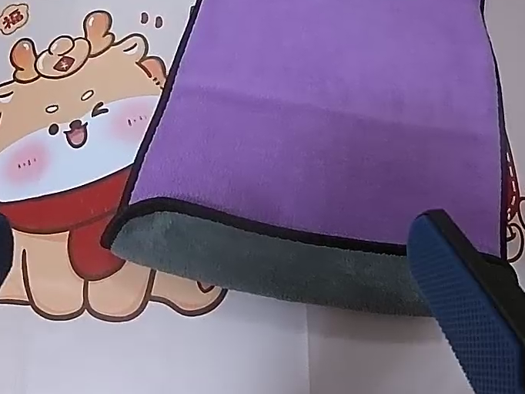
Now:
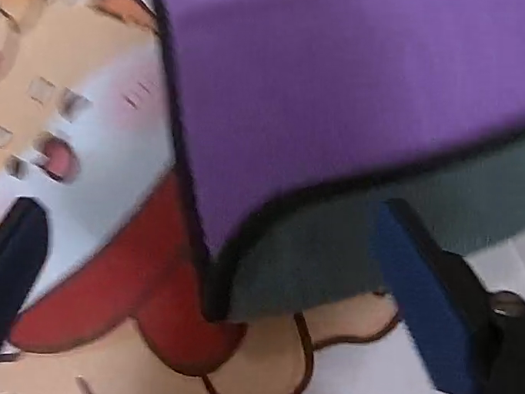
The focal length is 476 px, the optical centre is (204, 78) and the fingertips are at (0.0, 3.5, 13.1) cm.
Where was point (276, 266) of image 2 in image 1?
[146, 233]
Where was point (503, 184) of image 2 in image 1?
[307, 264]
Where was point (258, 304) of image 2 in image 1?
[128, 249]
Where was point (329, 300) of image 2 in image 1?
[166, 270]
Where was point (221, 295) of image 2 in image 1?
[112, 234]
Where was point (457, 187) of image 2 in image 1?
[272, 248]
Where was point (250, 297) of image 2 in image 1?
[124, 242]
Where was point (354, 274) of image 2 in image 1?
[184, 262]
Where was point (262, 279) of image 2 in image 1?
[135, 236]
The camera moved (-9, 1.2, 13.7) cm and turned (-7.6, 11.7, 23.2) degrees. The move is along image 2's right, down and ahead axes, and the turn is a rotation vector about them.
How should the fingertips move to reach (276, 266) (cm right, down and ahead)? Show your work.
Same point in image 1: (146, 233)
Lens distortion: significant, but it mostly cancels in the depth
Corrected for the turn = (146, 233) rotated by (7.6, -11.7, -23.2) degrees = (105, 200)
Disparity in x = 105 - 276 = -171 px
Pixels from centre = 105 - 204 = -99 px
Depth = (focal length × move right - pixels from centre × move ahead) / disparity = (476 × (-9) - (-99) × 13.7) / (-171) = (-4284 - (-1356.3)) / (-171) = -2927.7 / (-171) = 17.1 cm
Right of the camera ≈ 2.7 cm
Down from the camera ≈ 7.2 cm
From the fingertips = (right, down, depth) - fingertips = (2.7, 7.2, 17.1) - (0.0, 3.5, 13.1) = (2.7, 3.7, 4.0) cm
If I closed now, would that point be between the fingertips? no
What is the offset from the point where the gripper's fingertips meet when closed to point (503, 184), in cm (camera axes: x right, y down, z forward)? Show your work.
Same point in image 1: (307, 264)
Lens distortion: too large to triangulate
Depth ≈ 17.3 cm
Right of the camera ≈ 13.0 cm
Down from the camera ≈ 4.6 cm
From the fingertips = (right, down, depth) - fingertips = (13.0, 4.6, 17.3) - (0.0, 3.5, 13.1) = (13.0, 1.1, 4.2) cm
If I closed now, would that point be between the fingertips? no
